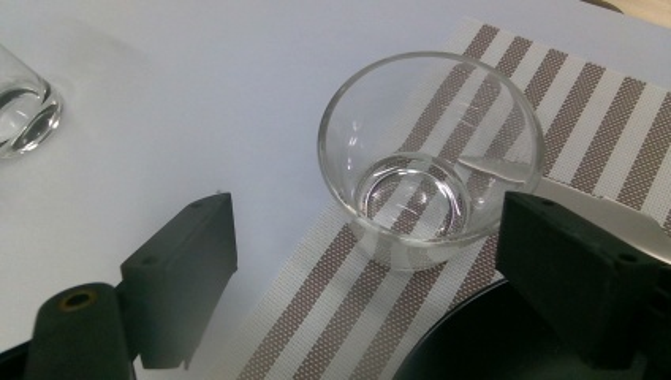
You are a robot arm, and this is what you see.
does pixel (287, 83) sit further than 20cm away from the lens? yes
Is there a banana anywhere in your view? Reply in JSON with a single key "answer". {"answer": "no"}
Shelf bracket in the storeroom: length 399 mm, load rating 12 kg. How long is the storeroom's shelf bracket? 399 mm
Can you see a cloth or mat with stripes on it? Yes, there is.
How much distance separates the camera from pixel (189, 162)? 22.4cm
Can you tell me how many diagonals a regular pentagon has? A regular pentagon has five diagonals.
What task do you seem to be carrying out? Probably picking up a glass
